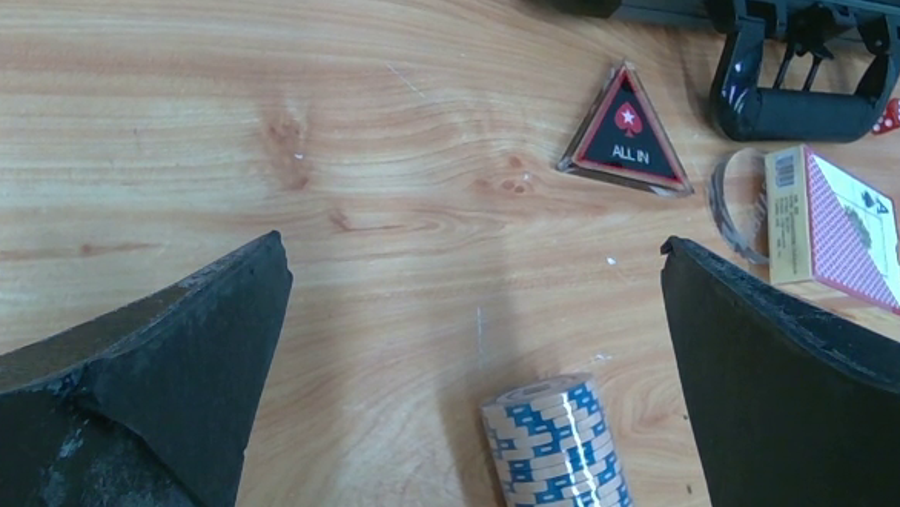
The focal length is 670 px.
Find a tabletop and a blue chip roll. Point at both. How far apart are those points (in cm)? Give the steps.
Tabletop: pixel (125, 28), depth ≈ 21.5 cm
Blue chip roll: pixel (555, 450), depth ≈ 20.1 cm
Difference in the image plane ≈ 19.1 cm
Depth difference = 21.5 - 20.1 = 1.4 cm
Total distance = √(difference in the image plane² + depth difference²) = √(19.1² + 1.4²) = 19.2 cm
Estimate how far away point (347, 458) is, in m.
0.208
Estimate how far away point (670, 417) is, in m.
0.270
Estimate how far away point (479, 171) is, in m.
0.262
